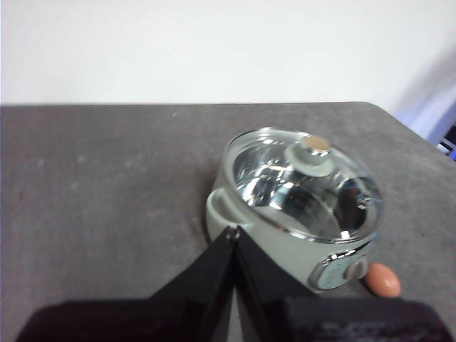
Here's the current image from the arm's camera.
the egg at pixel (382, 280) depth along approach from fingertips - 28.7cm.
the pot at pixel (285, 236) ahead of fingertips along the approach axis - 21.0cm.
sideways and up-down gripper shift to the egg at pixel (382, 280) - Right 22.5cm / down 25.4cm.
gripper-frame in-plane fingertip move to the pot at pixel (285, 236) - Right 6.0cm / down 13.0cm.
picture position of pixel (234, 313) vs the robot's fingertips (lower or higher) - Lower.
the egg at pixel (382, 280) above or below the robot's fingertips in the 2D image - Below.
